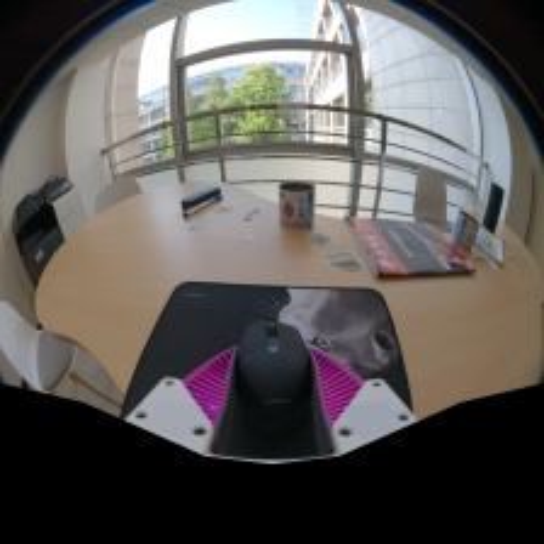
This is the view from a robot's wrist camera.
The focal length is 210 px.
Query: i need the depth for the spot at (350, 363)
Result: Roughly 7.8 inches.
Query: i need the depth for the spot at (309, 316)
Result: Roughly 9.9 inches.
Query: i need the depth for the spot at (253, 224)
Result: Roughly 17.8 inches.
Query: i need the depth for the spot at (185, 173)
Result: Roughly 65.2 inches.
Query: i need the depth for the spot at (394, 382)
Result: Roughly 6.8 inches.
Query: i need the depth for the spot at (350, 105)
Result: Roughly 47.2 inches.
